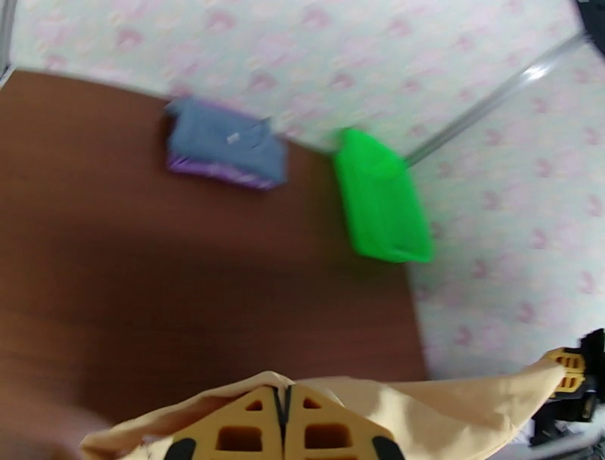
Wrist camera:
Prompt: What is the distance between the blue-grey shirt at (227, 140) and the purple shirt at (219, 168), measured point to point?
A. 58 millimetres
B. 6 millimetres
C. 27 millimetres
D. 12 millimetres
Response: A. 58 millimetres

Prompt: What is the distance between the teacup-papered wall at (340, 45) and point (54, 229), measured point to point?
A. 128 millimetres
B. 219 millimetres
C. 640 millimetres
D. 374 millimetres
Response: C. 640 millimetres

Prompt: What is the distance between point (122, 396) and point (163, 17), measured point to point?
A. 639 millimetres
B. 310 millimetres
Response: A. 639 millimetres

